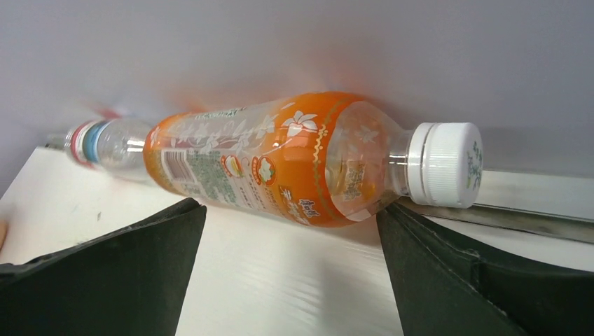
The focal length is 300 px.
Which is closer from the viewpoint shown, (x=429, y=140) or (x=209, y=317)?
(x=429, y=140)

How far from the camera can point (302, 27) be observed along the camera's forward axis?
4.44 inches

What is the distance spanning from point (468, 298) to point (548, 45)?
74 millimetres

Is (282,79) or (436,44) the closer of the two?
(436,44)

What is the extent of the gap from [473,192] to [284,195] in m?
0.067

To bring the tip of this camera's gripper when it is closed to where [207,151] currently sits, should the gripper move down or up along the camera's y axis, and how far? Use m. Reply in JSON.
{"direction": "up", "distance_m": 0.026}

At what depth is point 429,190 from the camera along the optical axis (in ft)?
0.330

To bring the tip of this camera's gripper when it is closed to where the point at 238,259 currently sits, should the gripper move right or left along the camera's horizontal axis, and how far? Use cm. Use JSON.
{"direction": "left", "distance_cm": 3.6}

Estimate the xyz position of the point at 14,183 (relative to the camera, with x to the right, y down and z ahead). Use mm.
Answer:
(-612, 37, 653)

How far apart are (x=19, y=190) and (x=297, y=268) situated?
28.09 inches

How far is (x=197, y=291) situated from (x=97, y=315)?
0.155 m

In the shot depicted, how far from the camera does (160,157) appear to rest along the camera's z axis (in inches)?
7.58

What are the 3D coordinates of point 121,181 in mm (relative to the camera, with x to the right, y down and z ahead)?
(-209, 18, 363)

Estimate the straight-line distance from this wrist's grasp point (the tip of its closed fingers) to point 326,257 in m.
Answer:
0.045

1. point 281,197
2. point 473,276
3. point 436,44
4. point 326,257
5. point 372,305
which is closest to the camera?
point 473,276

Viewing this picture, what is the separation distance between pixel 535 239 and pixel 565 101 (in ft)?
0.192

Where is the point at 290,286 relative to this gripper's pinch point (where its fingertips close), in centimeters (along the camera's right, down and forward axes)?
(0.0, 5.1, 2.6)

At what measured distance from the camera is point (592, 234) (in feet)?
0.379

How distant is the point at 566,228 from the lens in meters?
0.120

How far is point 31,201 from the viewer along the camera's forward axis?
1.734ft

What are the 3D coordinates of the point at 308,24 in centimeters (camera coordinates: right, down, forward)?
(0.5, -5.2, 11.0)

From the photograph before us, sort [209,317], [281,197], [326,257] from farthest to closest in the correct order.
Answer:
[209,317], [326,257], [281,197]

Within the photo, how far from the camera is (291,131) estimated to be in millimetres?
115

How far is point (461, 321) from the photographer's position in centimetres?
7.5

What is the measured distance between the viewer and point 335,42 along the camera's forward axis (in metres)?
0.113

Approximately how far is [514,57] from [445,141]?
32mm

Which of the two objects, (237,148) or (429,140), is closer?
(429,140)
